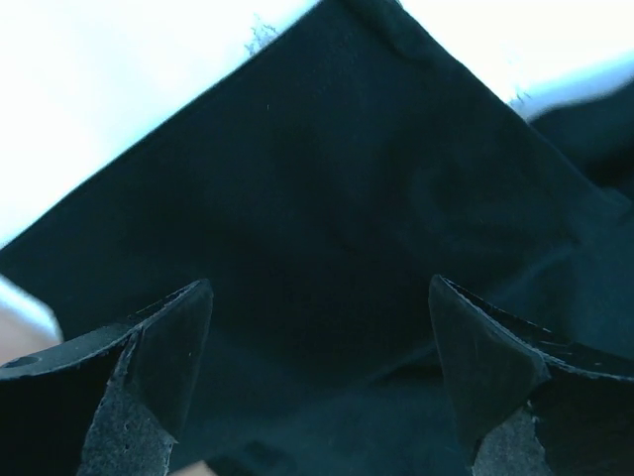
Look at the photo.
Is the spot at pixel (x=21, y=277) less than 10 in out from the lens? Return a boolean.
True
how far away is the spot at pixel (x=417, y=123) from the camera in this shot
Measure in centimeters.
14.0 cm
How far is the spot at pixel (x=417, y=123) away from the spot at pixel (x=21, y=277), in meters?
0.177 m
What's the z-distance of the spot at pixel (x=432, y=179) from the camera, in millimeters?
146 mm
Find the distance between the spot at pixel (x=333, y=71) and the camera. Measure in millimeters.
136 mm
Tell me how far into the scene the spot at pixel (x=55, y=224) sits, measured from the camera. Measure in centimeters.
15.8 cm
